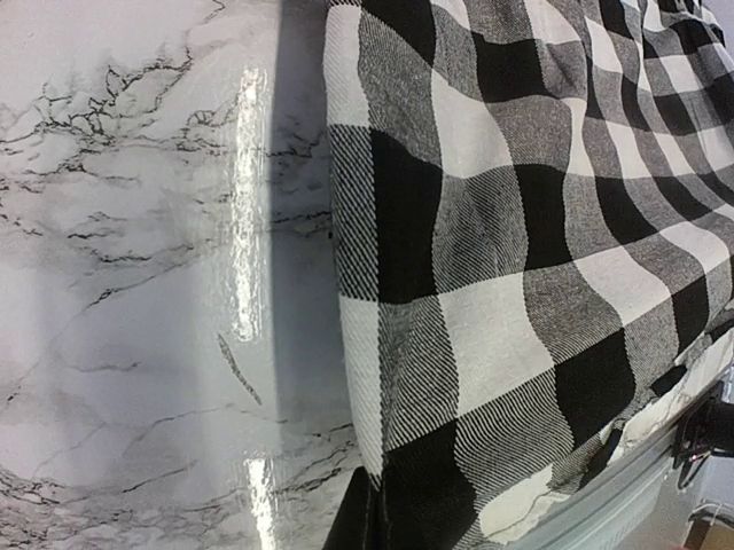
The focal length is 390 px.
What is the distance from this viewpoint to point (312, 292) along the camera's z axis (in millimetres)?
133

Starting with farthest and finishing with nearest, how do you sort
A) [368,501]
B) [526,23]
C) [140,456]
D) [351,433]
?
1. [526,23]
2. [351,433]
3. [140,456]
4. [368,501]

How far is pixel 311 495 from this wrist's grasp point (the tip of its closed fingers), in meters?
0.059

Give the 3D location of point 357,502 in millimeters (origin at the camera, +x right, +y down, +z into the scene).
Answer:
(-4, 47, 73)

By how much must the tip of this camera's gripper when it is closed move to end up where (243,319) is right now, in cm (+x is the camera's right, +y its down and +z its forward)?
(-4.4, -4.1, 3.0)

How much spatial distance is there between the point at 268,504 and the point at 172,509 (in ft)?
0.122

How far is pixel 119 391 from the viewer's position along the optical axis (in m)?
0.105

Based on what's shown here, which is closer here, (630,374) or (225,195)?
(225,195)

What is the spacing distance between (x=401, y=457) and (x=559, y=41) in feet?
0.750

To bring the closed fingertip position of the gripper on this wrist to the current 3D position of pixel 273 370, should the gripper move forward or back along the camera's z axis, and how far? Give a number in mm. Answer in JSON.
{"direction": "forward", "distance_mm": 35}

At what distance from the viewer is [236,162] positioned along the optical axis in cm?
11.9

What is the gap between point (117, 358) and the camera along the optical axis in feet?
0.343

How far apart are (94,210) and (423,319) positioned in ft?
0.400

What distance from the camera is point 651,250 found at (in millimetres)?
214

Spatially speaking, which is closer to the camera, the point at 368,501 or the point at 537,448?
the point at 368,501

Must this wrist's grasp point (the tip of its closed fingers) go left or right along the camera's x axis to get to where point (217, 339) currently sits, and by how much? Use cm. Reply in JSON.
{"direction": "left", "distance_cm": 5.3}

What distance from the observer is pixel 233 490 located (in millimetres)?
122

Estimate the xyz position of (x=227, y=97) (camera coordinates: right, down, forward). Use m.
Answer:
(-0.050, -0.063, 0.116)

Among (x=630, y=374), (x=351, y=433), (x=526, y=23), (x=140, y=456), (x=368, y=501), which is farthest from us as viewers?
(x=630, y=374)

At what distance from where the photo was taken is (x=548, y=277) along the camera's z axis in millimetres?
173

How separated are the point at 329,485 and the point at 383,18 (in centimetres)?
18.5

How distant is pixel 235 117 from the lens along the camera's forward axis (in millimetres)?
118

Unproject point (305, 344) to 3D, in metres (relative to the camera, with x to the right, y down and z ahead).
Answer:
(-0.024, 0.022, 0.133)

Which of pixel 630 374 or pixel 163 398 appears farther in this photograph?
pixel 630 374

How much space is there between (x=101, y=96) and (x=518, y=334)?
7.41 inches

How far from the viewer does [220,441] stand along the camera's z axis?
120 millimetres

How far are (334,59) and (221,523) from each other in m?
0.178
